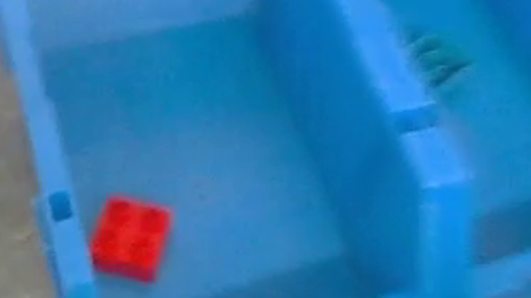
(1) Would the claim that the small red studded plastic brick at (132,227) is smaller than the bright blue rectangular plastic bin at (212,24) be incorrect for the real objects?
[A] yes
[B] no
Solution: B
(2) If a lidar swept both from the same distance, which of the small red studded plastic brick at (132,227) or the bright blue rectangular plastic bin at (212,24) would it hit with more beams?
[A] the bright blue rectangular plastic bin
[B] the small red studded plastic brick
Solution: A
